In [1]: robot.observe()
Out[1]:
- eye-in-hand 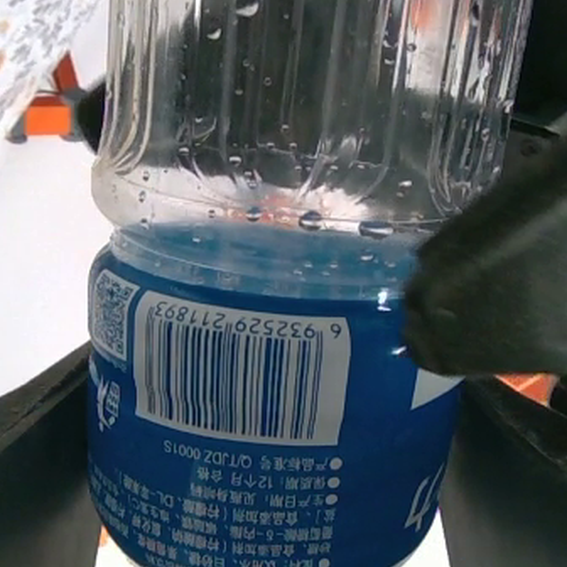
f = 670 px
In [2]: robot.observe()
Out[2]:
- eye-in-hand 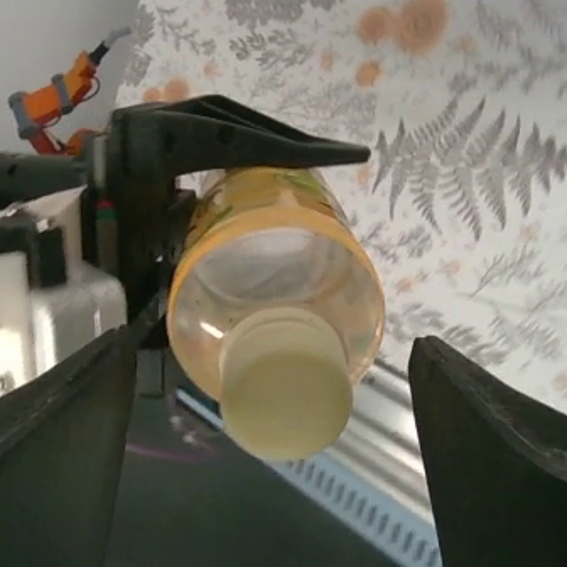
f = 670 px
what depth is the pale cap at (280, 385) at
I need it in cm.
The depth is 14.4 centimeters.
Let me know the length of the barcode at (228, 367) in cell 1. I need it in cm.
Probably 2.8 centimeters.
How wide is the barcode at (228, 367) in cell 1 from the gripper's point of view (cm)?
Something like 1.7 centimeters.
